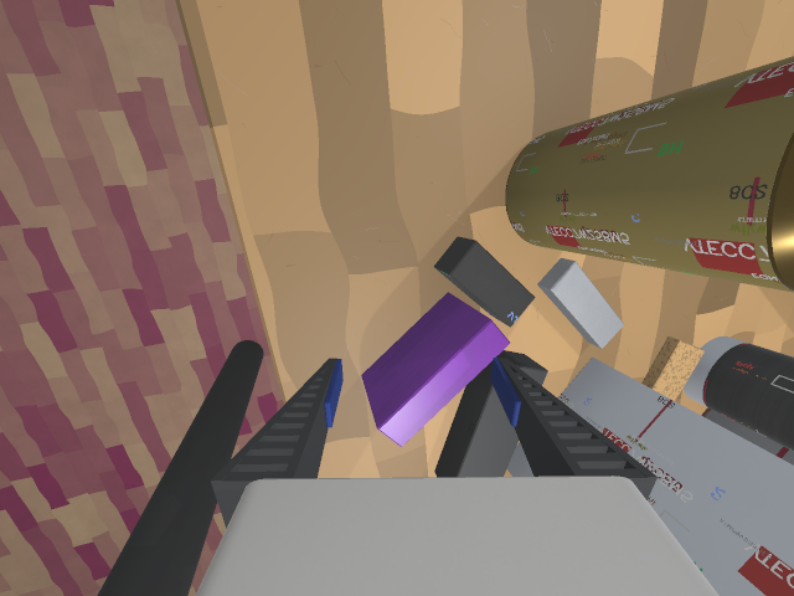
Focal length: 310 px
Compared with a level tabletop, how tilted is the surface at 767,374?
90 deg
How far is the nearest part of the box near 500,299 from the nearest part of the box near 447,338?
0.6 centimeters
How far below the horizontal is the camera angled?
68 deg
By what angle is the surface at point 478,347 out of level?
0 deg
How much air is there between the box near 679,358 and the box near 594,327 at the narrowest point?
6.9 centimeters
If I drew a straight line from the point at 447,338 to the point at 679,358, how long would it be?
22.3 centimeters
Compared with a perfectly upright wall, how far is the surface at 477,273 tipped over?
90 deg
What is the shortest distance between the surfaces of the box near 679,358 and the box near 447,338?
18.5 centimeters
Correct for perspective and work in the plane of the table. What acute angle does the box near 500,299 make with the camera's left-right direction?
40 deg
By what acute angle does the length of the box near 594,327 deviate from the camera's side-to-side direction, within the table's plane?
43 deg
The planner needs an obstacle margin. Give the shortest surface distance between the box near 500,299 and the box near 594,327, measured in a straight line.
1.8 centimeters
